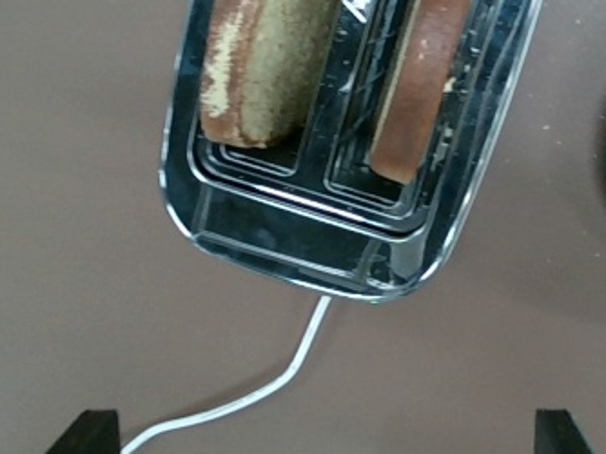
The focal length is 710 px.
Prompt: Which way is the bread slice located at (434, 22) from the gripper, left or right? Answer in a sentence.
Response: I'd say right.

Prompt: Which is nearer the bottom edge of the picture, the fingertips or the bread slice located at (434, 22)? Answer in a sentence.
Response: The fingertips are nearer the bottom of the picture than the bread slice located at (434, 22).

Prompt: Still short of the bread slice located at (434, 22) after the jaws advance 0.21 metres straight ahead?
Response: No.

